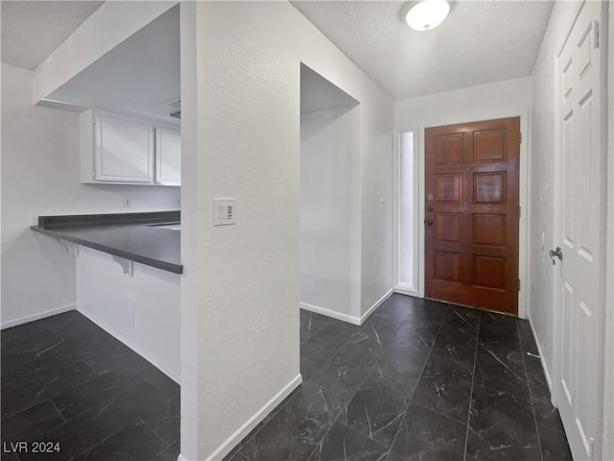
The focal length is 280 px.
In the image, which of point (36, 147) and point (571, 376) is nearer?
point (571, 376)

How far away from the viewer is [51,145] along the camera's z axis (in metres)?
2.76

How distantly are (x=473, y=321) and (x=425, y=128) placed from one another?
211 centimetres

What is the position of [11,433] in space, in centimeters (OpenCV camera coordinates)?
(-148, 102, 142)

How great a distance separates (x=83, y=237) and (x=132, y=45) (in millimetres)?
1330

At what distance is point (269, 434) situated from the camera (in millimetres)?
1448

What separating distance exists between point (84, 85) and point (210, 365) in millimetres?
2333

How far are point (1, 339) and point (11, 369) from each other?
25.8 inches

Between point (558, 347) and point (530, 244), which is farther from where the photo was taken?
point (530, 244)

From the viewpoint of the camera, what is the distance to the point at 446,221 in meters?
3.19

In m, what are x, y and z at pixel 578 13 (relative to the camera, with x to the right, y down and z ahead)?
(1.16, -0.92, 1.22)

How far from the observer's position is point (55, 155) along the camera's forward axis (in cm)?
279

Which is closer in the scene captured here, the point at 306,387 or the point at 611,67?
the point at 611,67

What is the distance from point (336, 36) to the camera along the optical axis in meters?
2.06

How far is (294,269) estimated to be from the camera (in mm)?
1786

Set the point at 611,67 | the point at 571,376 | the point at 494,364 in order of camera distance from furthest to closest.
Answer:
1. the point at 494,364
2. the point at 571,376
3. the point at 611,67

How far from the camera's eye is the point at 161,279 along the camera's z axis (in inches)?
70.3

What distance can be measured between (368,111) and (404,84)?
0.58 m

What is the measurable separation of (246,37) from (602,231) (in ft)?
5.34

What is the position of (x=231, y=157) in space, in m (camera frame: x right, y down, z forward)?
(-0.35, -0.34, 1.31)

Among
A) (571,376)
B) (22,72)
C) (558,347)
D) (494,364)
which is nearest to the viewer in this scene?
(571,376)

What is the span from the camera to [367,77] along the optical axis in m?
2.69

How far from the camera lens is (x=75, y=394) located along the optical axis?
67.6 inches
